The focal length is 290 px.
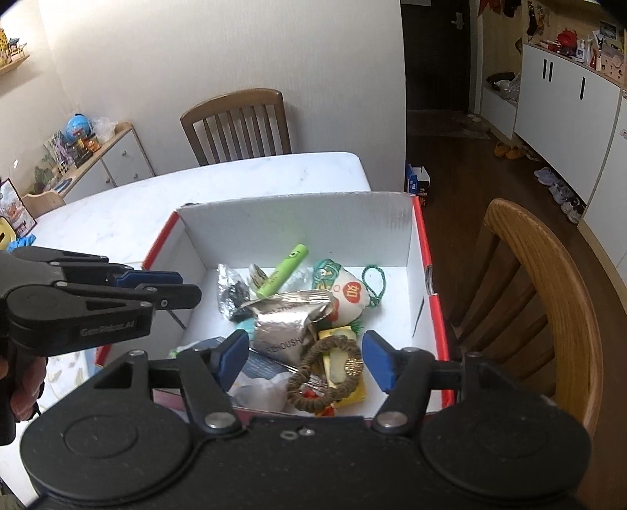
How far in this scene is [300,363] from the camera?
263 mm

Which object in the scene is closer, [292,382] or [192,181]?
[292,382]

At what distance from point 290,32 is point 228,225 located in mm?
1036

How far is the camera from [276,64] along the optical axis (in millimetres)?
987

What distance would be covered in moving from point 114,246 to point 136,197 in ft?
0.584

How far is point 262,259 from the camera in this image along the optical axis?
1.232 feet

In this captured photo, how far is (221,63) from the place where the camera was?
3.181ft

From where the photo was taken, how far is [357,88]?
106.0 cm

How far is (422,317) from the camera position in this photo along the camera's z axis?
0.233 metres

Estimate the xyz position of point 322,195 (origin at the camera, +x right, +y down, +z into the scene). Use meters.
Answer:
(0.015, -0.076, 0.295)

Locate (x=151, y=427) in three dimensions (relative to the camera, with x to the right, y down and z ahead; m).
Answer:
(-0.033, 0.034, 0.049)

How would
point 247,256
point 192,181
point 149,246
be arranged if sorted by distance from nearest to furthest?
point 247,256 < point 149,246 < point 192,181

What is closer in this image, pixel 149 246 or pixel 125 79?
pixel 149 246

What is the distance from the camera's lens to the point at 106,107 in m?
1.038

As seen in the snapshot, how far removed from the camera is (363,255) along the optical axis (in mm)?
348

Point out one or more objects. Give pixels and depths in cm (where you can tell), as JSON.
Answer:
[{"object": "brown braided hair tie", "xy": [325, 377]}, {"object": "small printed cloth pouch", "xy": [349, 292], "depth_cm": 28.8}, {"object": "wooden chair", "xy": [237, 122], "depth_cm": 114.6}, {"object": "silver foil packet", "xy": [286, 322], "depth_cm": 26.1}]

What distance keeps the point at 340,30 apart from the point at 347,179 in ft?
2.832

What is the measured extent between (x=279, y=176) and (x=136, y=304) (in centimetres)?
44.9
